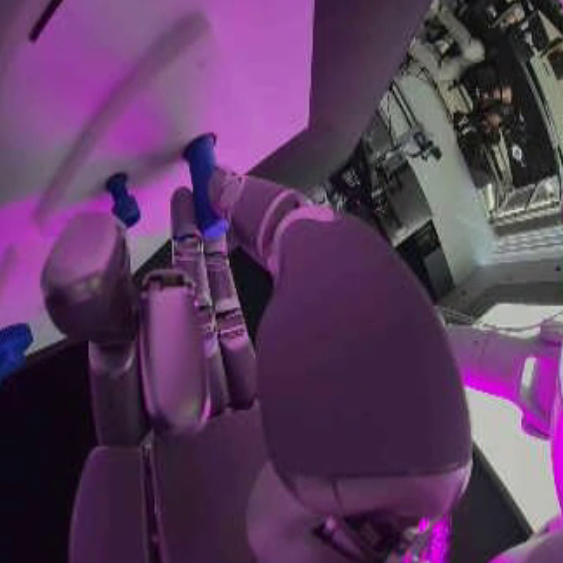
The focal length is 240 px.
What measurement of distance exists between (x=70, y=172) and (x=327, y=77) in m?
0.178

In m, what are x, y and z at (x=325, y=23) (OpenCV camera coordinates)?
(0.026, -0.115, 0.098)

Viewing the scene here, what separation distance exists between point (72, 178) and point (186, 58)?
64 mm

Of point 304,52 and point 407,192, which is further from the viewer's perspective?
point 407,192

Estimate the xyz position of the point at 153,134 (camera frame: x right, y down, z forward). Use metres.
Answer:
(-0.059, -0.054, 0.089)

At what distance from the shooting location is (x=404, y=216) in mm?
1344

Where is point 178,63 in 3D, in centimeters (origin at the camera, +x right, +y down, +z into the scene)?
(-3.9, -6.6, 6.8)

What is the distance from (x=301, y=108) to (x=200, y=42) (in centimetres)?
12.5

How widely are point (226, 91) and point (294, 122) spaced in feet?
0.343

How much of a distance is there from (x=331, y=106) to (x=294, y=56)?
0.116 metres

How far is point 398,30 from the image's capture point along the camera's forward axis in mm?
135

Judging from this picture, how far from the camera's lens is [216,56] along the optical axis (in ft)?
0.259

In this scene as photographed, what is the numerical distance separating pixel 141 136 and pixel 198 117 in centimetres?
3.2

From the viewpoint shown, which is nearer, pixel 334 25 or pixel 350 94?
pixel 334 25

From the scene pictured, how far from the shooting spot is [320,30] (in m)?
0.102

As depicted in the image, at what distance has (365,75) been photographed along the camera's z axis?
0.185 metres

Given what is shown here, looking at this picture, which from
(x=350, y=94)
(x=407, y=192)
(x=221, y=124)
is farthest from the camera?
(x=407, y=192)

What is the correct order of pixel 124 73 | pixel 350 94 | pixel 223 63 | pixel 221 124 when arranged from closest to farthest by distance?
pixel 124 73
pixel 223 63
pixel 221 124
pixel 350 94

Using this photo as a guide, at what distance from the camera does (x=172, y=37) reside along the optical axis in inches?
2.28

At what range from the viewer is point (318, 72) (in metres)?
0.142

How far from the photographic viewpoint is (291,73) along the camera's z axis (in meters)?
0.124

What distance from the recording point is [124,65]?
0.176ft

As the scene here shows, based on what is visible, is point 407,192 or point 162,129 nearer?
point 162,129
